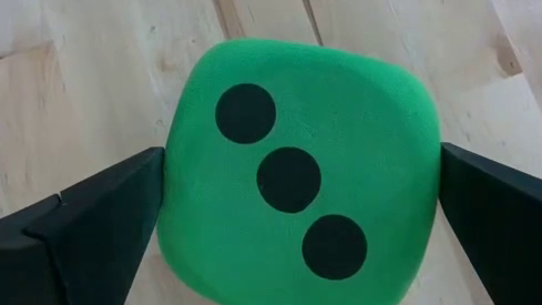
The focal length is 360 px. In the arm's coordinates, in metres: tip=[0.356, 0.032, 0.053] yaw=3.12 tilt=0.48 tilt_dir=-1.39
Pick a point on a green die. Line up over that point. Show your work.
Green die: at (297, 173)
Spot straight below the gripper: (307, 166)
Gap right in the image ≈ -0.003 m
Gap up in the image ≈ -0.001 m
Image right, in the arm's axes = (cos(yaw), sin(yaw)) = (cos(3.12), sin(3.12)) = (-1.000, 0.022)
Image up, in the arm's axes = (-sin(yaw), cos(yaw)) = (-0.022, -1.000)
Move = gap right × image right + gap up × image up = -0.003 × (-1.000, 0.022) + (-0.001) × (-0.022, -1.000) = (0.003, 0.001) m
Goal = tip + move = (0.356, 0.032) + (0.003, 0.001) = (0.359, 0.033) m
Length of the move = √(0.003² + 0.001²) = 0.003 m
Lined up to begin with (within 0.02 m)? 0.003 < 0.02, so yes
